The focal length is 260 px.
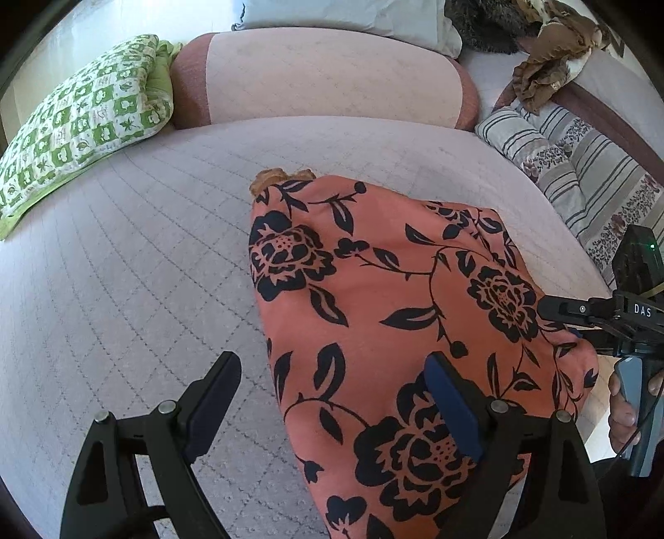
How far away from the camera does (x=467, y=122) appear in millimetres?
541

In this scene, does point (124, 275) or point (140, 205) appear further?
point (140, 205)

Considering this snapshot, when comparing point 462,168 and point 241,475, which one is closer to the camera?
point 241,475

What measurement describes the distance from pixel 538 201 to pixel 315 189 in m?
0.516

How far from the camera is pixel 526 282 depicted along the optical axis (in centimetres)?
18.3

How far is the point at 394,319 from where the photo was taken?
0.151 metres

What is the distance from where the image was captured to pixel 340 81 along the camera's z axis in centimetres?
42.9

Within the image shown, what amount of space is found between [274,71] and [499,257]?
1.756 ft

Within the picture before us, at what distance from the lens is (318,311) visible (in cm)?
15.5

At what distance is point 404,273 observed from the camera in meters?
0.175

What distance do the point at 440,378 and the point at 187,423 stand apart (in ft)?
0.321

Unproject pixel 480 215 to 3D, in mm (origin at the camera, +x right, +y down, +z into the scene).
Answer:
(156, -73, 229)

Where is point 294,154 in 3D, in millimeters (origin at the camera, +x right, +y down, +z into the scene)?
(-57, -199, 350)

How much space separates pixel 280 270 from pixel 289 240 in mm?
28

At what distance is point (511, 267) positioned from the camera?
0.656 ft

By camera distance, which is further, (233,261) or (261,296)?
(233,261)

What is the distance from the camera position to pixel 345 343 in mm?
141

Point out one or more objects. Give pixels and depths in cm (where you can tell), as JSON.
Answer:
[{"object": "green-checked pillow", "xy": [79, 129]}, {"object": "brown cloth", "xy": [548, 62]}, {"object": "pink bolster", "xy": [324, 79], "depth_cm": 42.0}, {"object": "quilted bed", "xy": [125, 265], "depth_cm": 21.1}]
